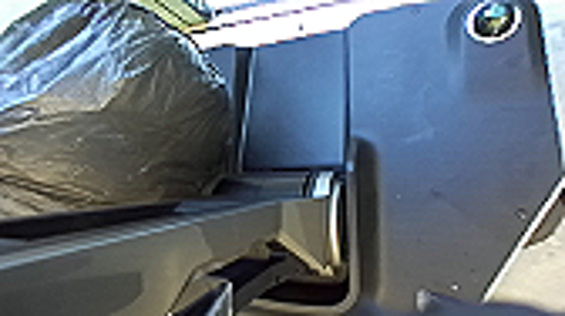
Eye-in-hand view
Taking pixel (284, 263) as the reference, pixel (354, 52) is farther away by 177 millimeters.
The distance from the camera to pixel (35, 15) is 294 millimeters.
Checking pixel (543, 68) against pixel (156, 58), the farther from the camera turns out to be pixel (543, 68).
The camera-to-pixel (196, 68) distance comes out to 342 millimeters.
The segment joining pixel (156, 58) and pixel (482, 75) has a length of 382 millimeters.
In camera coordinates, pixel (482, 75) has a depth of 377 millimeters.
